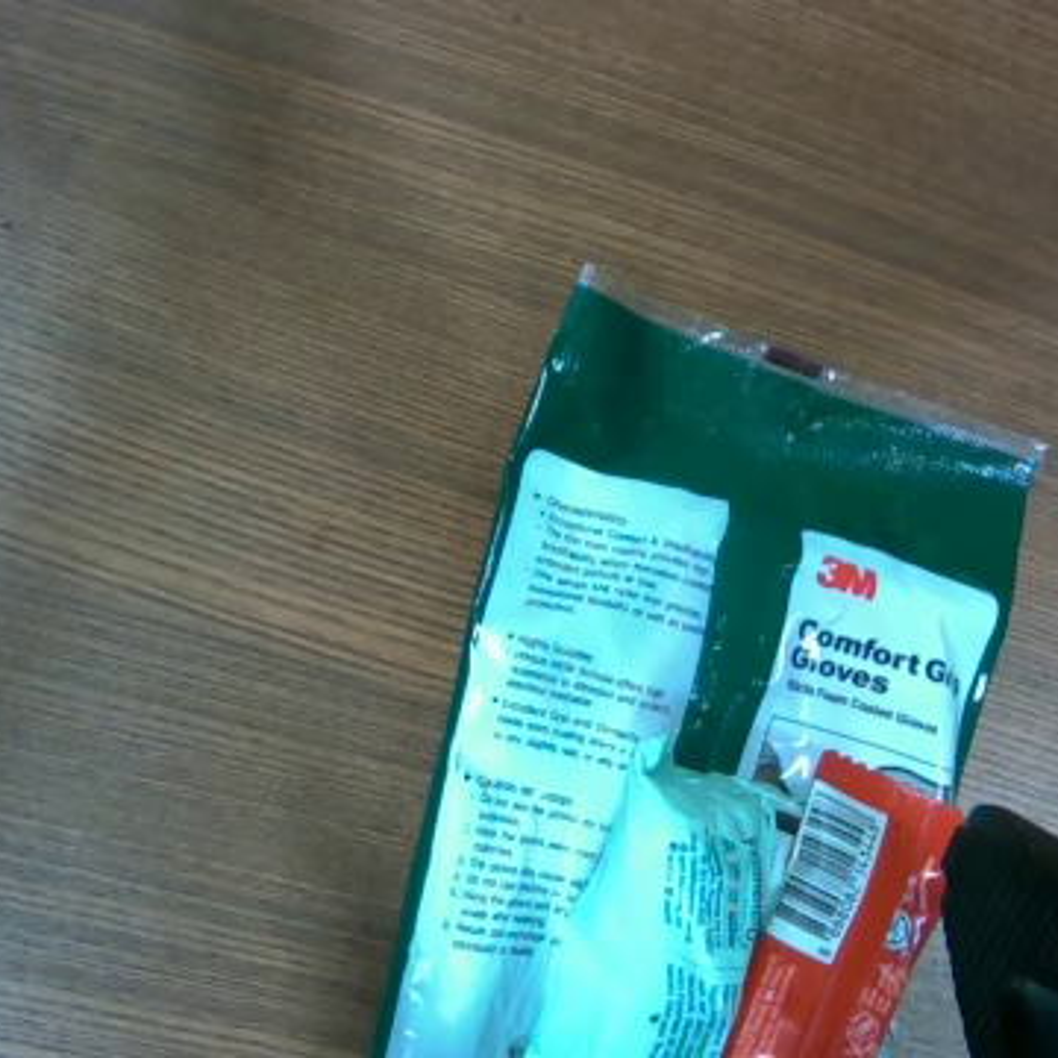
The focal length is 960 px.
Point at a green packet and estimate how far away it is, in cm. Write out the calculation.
Location: (745, 598)
Edge pixels: (463, 655), (957, 776)
Size in the image = √((957 - 463)² + (776 - 655)²) = 509 px
Actual size ≈ 12.7 cm
Distance from the camera = focal length · actual size / size in the image = 960 · 12.7 / 509 = 24.0 cm
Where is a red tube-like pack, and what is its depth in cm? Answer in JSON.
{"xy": [862, 900], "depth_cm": 18.8}
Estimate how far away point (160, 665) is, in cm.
22.2
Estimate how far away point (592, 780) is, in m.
0.222
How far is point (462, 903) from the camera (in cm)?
21.0
